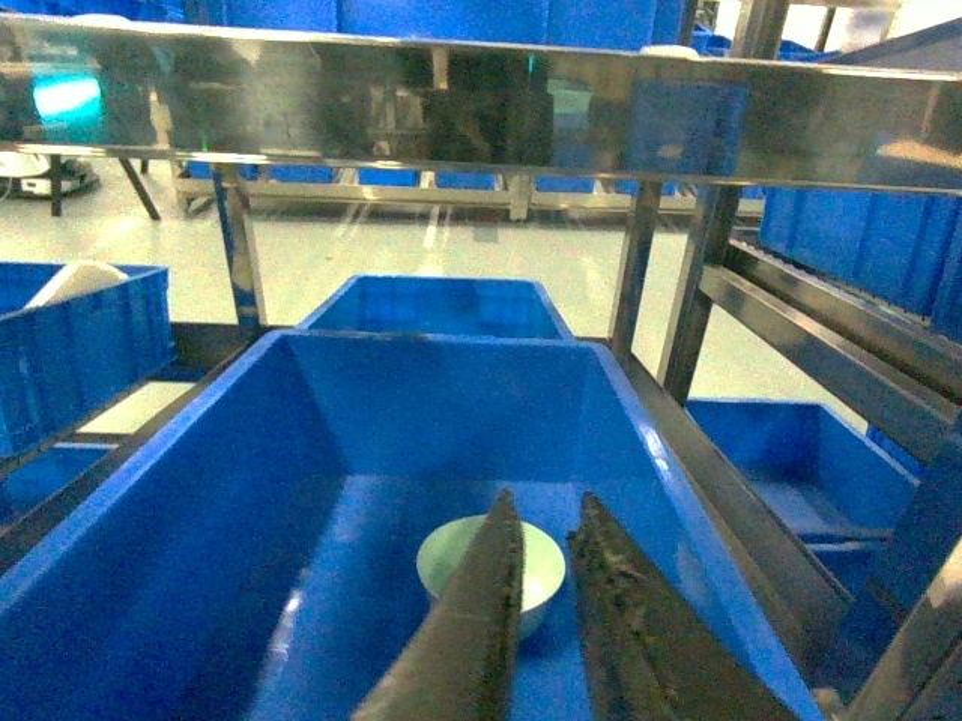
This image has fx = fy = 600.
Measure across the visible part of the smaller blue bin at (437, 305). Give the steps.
Actual size ≈ 33.1 cm
Edges: (324, 302), (556, 310)
Size in pixels = √((556 - 324)² + (310 - 302)²) = 232 px
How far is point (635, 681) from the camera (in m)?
0.069
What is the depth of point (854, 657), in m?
0.410
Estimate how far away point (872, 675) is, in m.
0.396
